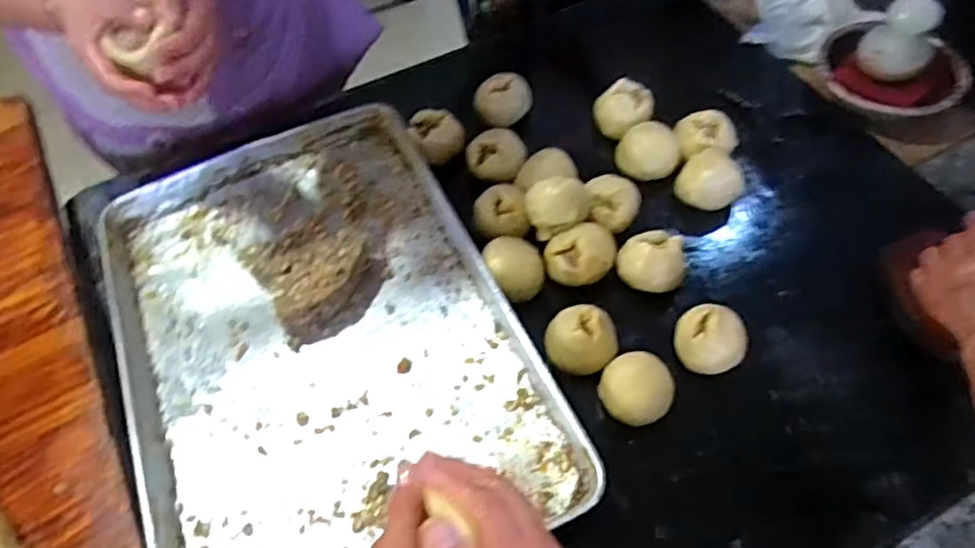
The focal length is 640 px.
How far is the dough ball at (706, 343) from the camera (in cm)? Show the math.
Edge pixels: (673, 339), (749, 339)
Physical size: about 8.1 cm
Size in the image = 749 - 673 = 76 px
Depth = focal length * physical size / size in the image = 640 * 8.1 / 76 = 68.2 cm
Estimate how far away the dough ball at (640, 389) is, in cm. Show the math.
Edge pixels: (597, 389), (675, 389)
Physical size: about 8.1 cm
Size in the image = 675 - 597 = 78 px
Depth = focal length * physical size / size in the image = 640 * 8.1 / 78 = 66.5 cm
